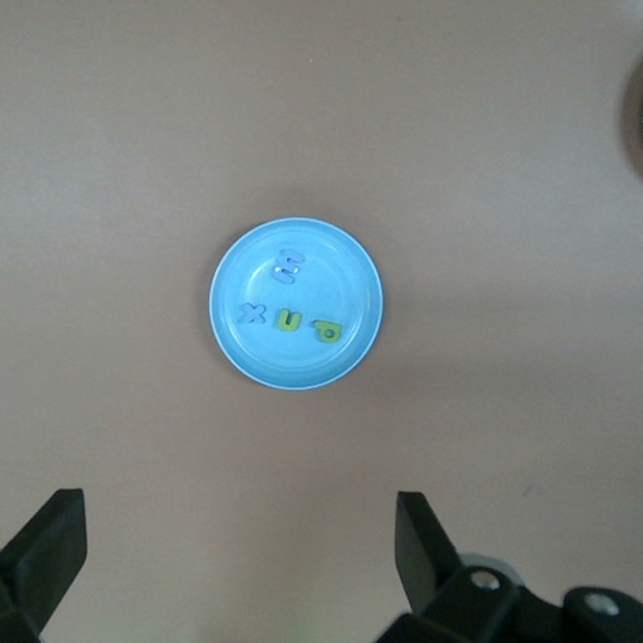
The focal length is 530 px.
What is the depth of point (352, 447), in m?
0.664
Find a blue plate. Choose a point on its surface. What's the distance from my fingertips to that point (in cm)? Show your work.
Where the fingertips would meet: at (240, 521), depth: about 16.4 cm
Blue plate: at (294, 297), depth: about 62.7 cm
Ahead = object depth - fingertip depth = 62.7 - 16.4 = 46.3 cm
Right of the fingertips: about 3.5 cm
Down from the fingertips: about -9.3 cm
Distance = sqrt(ahead^2 + right^2 + down^2) = sqrt(46.3^2 + 3.5^2 + (-9.3)^2) = 47.4 cm
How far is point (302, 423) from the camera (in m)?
0.655
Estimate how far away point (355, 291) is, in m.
0.626
